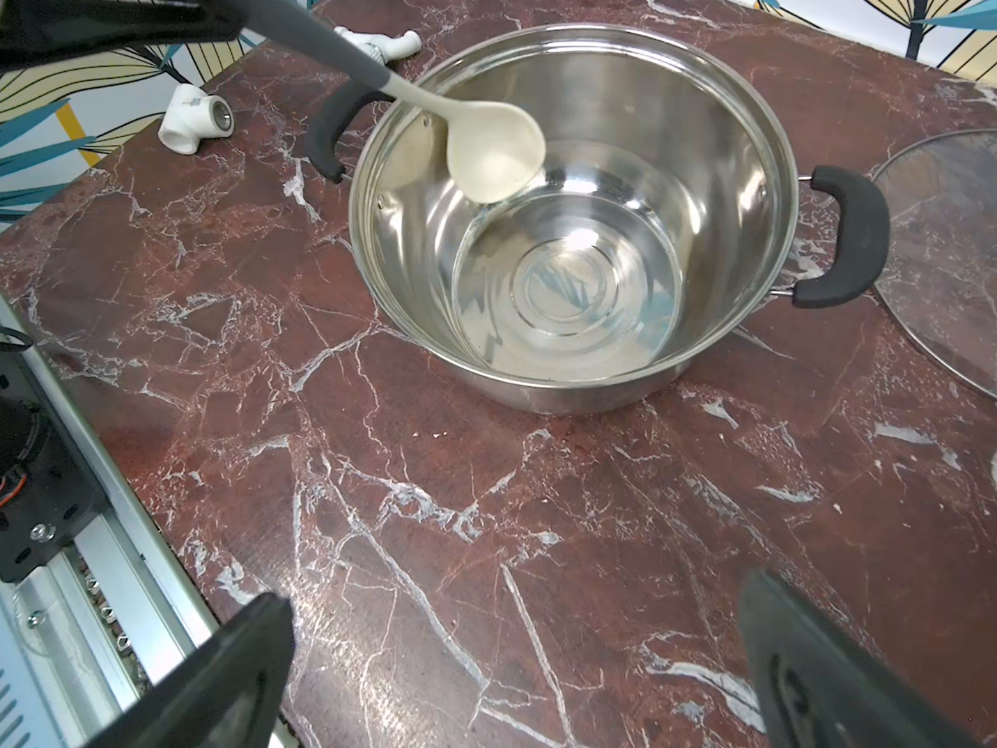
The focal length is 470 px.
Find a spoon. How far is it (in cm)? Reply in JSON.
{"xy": [495, 136], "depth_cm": 36.1}
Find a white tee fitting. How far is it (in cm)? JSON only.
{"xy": [197, 116], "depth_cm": 48.1}
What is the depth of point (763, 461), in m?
0.31
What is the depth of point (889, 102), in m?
0.43
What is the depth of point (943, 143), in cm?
40.1
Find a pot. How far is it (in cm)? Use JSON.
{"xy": [569, 291], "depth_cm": 37.9}
